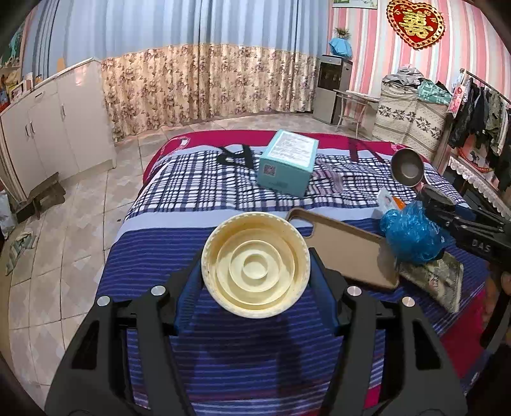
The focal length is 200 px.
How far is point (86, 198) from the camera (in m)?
0.996
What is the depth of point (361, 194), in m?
0.287
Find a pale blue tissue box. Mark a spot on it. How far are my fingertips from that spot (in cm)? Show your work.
Where the fingertips would meet: at (255, 255), depth ≈ 13.1 cm
Pale blue tissue box: at (286, 164), depth ≈ 24.6 cm
Forward = object depth − fingertip depth = 24.6 − 13.1 = 11.5 cm
Right of the fingertips ≈ 4.0 cm
Down from the fingertips ≈ -8.5 cm
Distance = √(forward² + right² + down²) = √(11.5² + 4.0² + (-8.5)²) = 14.8 cm
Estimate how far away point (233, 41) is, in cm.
168.7
